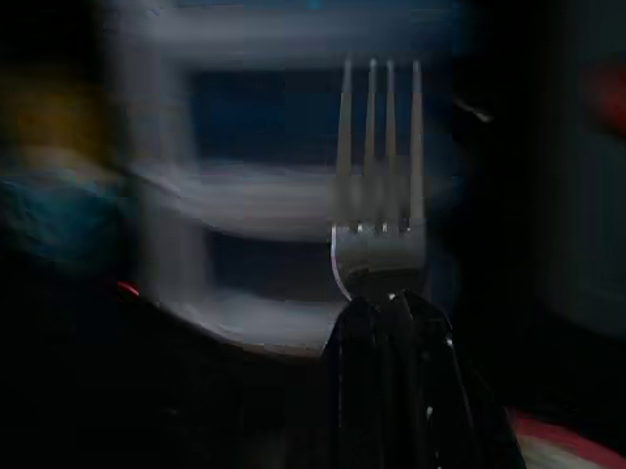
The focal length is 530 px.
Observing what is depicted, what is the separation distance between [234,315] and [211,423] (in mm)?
101

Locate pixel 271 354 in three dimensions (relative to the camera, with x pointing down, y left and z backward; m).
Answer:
(0.085, 0.029, -0.376)

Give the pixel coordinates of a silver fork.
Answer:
(379, 174)

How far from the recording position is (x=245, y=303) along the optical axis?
15.80 inches

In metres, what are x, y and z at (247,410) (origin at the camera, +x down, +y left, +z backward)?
(0.106, 0.039, -0.321)

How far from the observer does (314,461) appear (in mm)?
68

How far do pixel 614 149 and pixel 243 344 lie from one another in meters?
0.281

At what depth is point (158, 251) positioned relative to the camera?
15.83 inches

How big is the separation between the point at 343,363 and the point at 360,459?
0.66 inches

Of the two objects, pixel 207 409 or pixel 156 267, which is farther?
pixel 156 267

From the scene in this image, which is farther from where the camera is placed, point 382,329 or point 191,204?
point 191,204

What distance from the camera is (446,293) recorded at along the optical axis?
0.424 m

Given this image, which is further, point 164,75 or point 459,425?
point 164,75

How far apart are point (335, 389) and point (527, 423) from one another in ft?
0.673

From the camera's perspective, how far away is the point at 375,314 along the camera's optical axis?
9.2 centimetres

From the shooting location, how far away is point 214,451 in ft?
0.946

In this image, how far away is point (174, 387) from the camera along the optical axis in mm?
345

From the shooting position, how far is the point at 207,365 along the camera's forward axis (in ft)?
1.195
